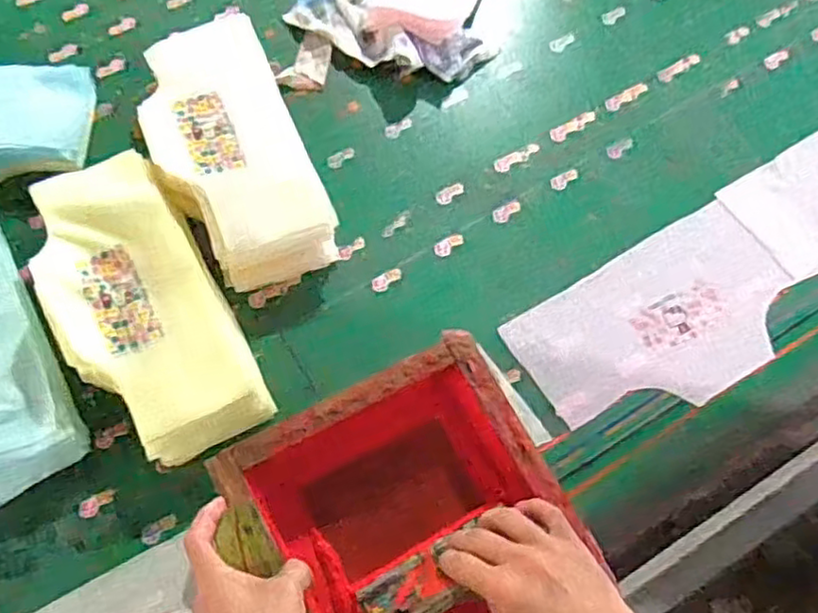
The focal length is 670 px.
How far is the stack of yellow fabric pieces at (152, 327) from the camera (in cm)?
62.8
